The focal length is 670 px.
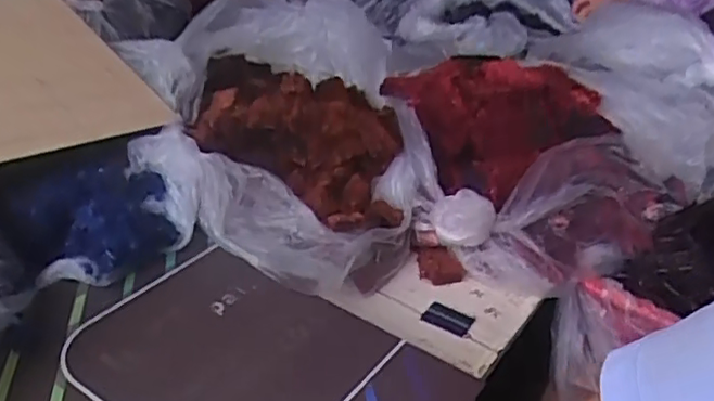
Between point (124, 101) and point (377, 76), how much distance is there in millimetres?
556

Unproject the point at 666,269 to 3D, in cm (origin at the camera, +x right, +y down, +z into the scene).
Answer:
(41.3, 9.2, 89.2)

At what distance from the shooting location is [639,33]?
1.161 m

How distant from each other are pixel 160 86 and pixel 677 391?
2.459ft

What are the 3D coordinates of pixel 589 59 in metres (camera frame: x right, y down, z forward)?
(0.390, -0.237, 1.121)

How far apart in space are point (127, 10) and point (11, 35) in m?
0.272

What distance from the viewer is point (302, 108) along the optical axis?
915 mm

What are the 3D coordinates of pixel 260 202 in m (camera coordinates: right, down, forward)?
(-0.114, 0.002, 0.795)

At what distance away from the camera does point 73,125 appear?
0.819m

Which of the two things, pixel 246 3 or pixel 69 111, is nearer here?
pixel 69 111

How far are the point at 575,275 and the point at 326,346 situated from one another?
1.203ft

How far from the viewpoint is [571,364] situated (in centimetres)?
89.8

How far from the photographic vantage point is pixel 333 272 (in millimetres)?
754

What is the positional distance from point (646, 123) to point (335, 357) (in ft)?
2.089

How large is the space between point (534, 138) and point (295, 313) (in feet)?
1.559

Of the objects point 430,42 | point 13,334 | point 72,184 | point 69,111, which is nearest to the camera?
point 13,334

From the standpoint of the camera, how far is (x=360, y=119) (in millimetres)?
889

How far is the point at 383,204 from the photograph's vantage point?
0.841m

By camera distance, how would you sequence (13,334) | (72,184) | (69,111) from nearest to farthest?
(13,334)
(72,184)
(69,111)

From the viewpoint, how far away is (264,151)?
857 millimetres

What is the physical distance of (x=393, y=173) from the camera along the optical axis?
87.7 cm

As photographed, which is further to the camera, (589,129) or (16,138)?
(589,129)

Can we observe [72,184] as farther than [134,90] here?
No
